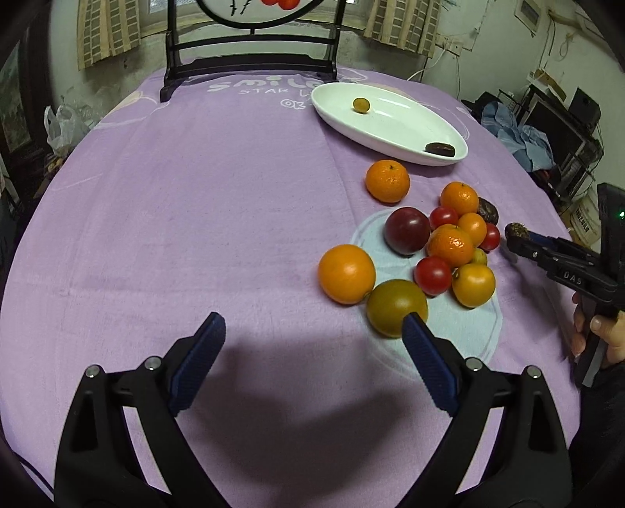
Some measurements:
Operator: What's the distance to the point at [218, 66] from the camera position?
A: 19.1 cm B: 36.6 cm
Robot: B
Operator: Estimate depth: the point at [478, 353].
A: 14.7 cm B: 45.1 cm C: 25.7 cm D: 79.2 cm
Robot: A
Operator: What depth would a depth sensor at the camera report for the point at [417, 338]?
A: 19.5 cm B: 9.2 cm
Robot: B
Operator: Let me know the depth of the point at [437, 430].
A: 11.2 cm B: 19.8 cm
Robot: A
